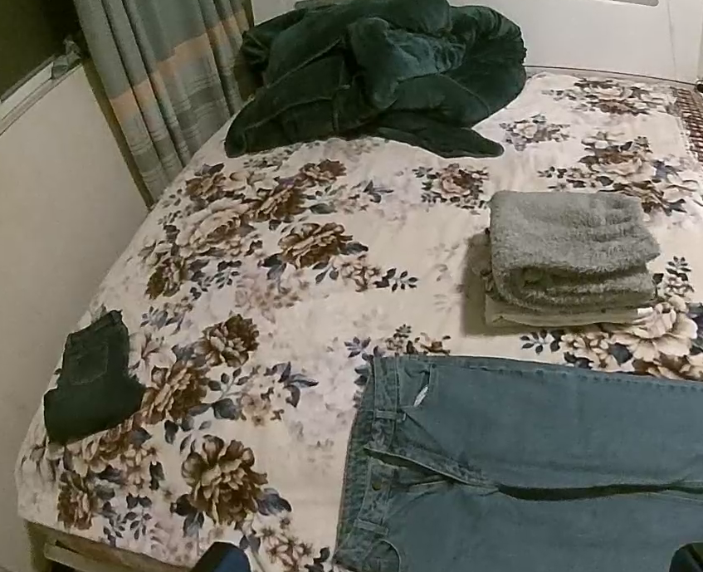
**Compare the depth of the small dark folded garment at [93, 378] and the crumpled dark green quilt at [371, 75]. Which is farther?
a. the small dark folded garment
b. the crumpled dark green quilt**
b

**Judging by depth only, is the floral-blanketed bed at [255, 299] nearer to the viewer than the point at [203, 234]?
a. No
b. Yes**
b

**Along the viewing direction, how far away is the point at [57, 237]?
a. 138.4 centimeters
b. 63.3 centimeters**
a

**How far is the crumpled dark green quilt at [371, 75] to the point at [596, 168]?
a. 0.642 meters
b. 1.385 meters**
a

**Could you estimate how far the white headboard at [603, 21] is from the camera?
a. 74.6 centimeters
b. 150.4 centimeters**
b

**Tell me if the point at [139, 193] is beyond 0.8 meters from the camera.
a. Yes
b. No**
a

